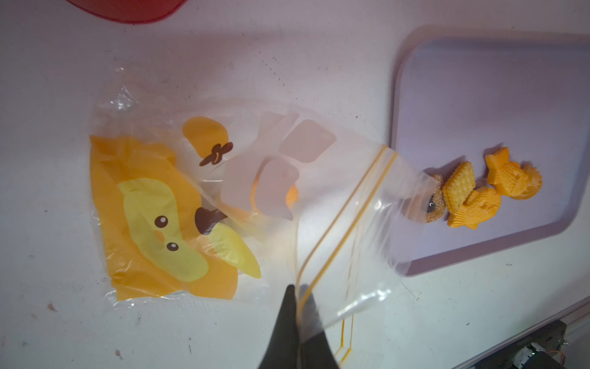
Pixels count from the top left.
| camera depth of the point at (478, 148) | 23.3 cm |
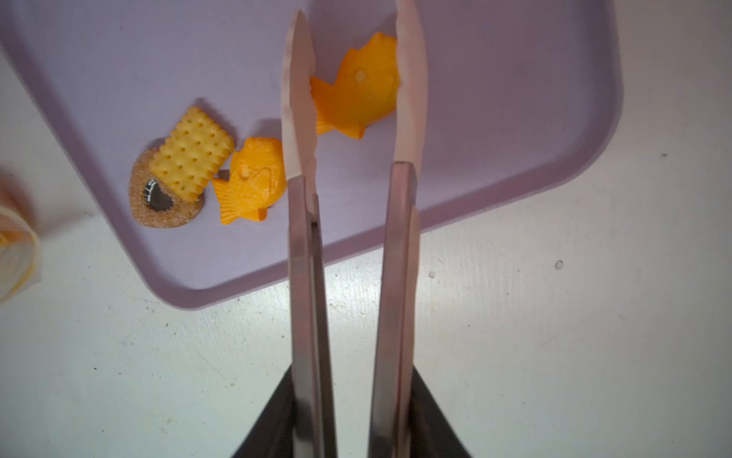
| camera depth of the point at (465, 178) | 15.8 cm |
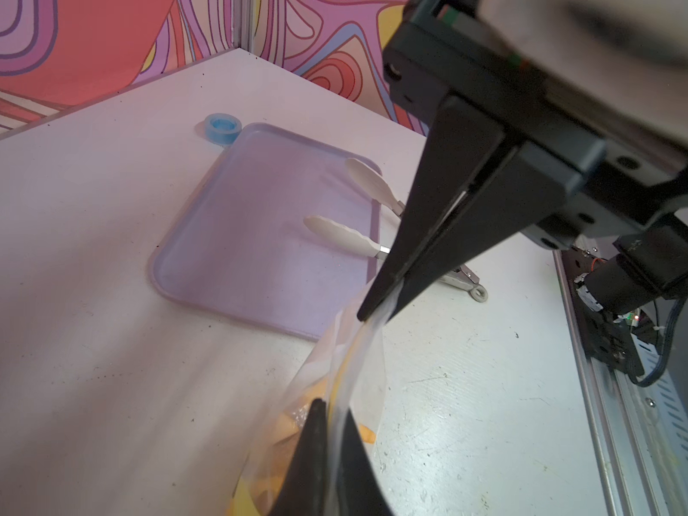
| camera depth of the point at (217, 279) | 28.3 cm |
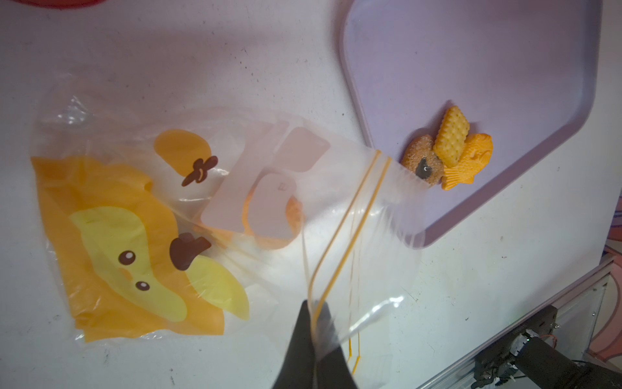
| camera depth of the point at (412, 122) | 20.3 cm |
